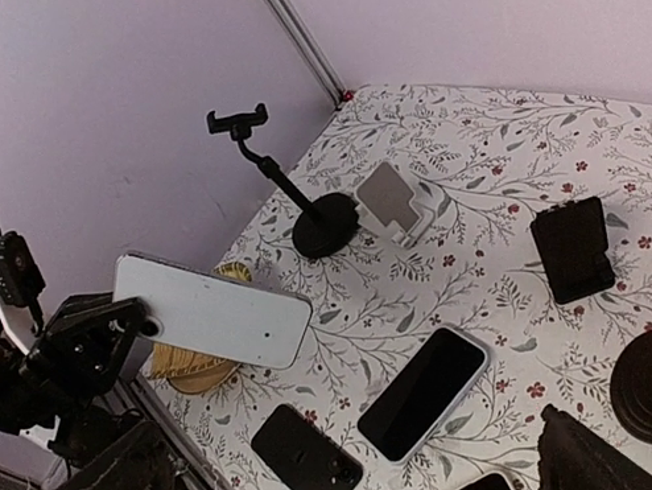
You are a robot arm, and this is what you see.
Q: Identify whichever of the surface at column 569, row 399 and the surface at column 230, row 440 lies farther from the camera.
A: the surface at column 230, row 440
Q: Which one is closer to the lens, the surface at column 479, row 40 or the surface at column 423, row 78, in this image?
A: the surface at column 479, row 40
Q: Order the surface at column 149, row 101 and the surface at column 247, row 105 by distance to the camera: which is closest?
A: the surface at column 149, row 101
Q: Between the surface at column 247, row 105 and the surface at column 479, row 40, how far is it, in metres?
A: approx. 0.44 m
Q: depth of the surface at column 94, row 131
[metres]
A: approx. 0.64 m
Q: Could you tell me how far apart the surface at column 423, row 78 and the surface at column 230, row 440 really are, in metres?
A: approx. 0.67 m
